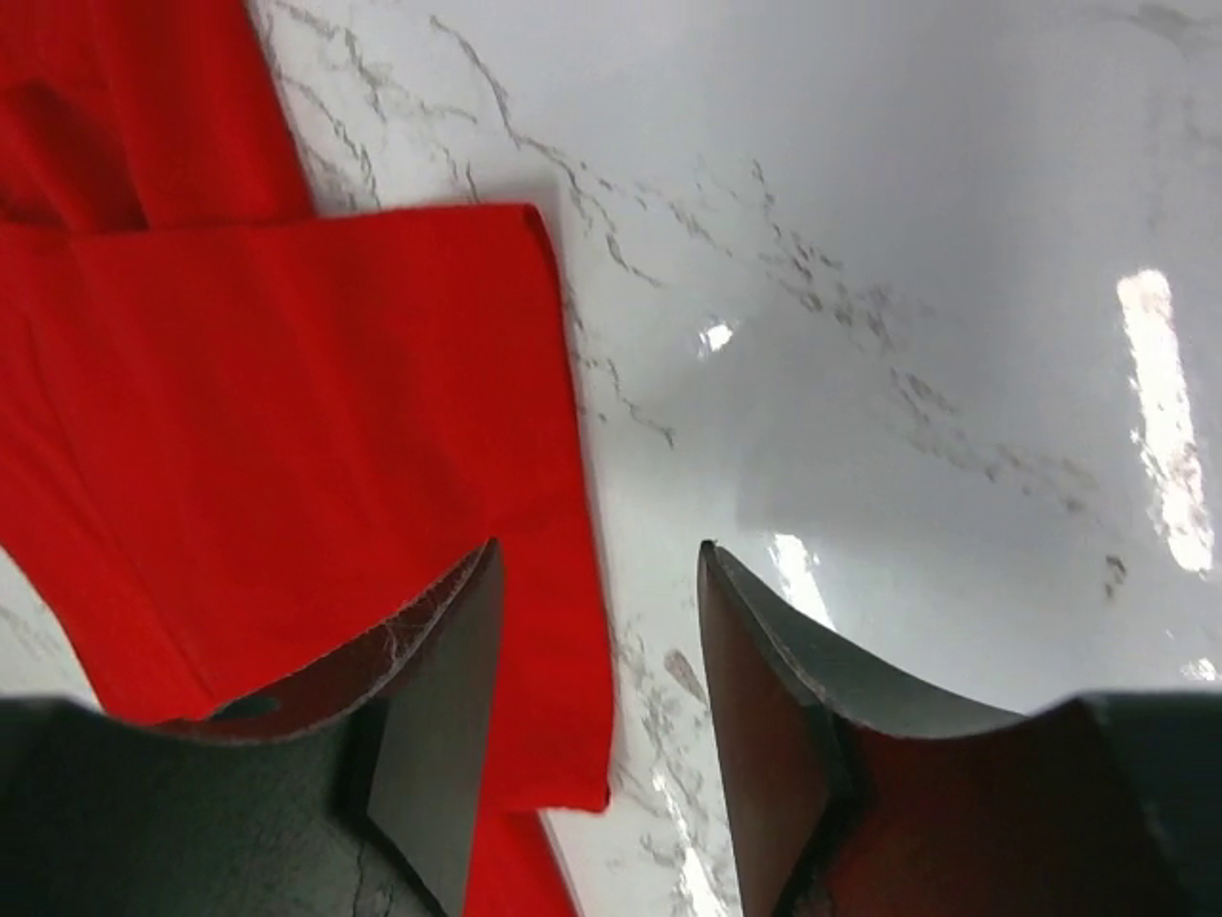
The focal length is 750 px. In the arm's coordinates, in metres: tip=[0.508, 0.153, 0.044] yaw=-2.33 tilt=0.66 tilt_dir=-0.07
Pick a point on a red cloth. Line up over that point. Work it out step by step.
Red cloth: pixel (273, 411)
Going straight down, the gripper lands at: (648, 515)
Offset right in the image ≈ -0.096 m
Offset up in the image ≈ 0.017 m
Image right, in the arm's axes = (cos(yaw), sin(yaw)) = (cos(-2.33), sin(-2.33)) = (-0.688, -0.725)
Image up, in the arm's axes = (-sin(yaw), cos(yaw)) = (0.725, -0.688)
Move = offset right × image right + offset up × image up = -0.096 × (-0.688, -0.725) + 0.017 × (0.725, -0.688) = (0.078, 0.058) m
New position = tip + move = (0.508, 0.153) + (0.078, 0.058) = (0.586, 0.211) m
Length of the move = √(0.078² + 0.058²) = 0.097 m
Already lined up (within 0.02 m)? 0.097 ≥ 0.02, so no
